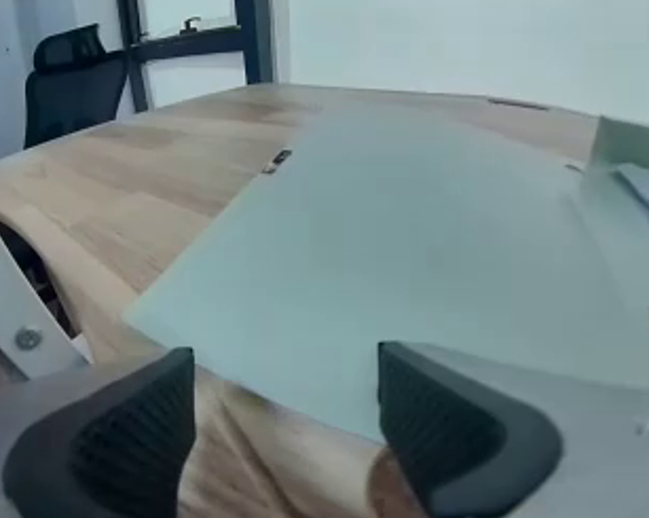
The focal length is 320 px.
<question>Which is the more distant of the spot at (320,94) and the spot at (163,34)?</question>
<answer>The spot at (163,34)</answer>
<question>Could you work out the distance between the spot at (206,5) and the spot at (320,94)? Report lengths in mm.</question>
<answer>952 millimeters</answer>
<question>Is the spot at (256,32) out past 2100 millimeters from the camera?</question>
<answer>No</answer>
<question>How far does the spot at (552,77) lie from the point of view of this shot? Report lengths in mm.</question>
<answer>711 millimeters</answer>
